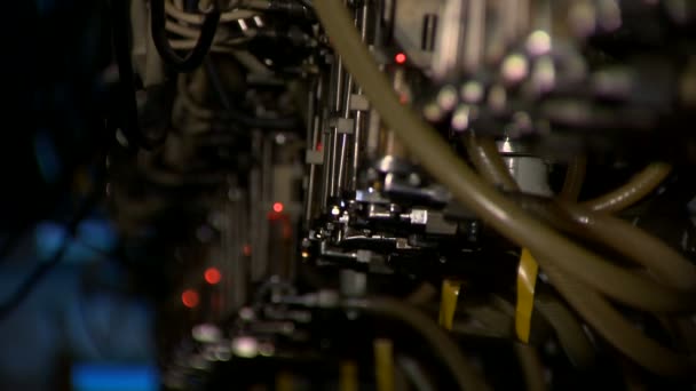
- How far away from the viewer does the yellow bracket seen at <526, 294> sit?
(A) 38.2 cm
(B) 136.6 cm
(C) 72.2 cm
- C
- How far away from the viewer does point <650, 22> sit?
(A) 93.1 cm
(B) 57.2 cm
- B
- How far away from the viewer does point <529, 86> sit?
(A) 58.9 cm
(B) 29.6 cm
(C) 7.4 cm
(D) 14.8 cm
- A
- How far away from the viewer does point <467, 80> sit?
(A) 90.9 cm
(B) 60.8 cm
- B
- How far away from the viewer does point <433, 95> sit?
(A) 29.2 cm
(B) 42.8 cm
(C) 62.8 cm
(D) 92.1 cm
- C
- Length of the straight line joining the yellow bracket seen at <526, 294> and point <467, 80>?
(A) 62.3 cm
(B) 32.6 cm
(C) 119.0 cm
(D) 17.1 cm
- D
